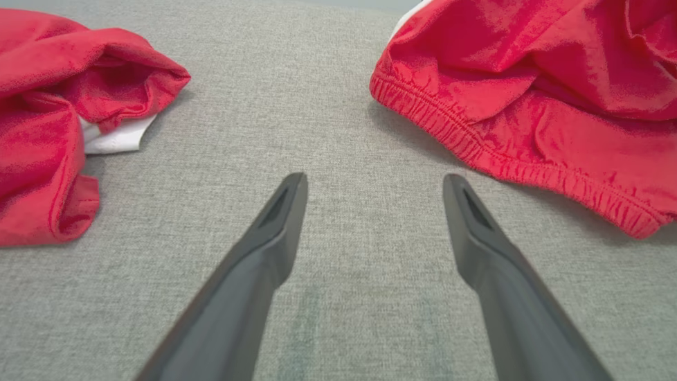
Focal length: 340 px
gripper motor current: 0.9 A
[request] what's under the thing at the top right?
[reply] A grey woven surface
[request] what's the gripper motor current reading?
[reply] 0.9 A
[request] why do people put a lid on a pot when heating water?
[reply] It keeps heat and steam in, so the water boils faster.
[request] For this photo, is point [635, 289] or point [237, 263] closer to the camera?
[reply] point [237, 263]
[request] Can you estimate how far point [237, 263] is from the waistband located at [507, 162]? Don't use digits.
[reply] seventeen centimetres
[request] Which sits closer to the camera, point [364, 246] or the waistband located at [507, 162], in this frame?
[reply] point [364, 246]
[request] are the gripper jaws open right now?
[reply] Yes, they're apart
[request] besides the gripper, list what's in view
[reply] Two crumpled pieces of red cloth with bits of white showing, on a grey woven surface.
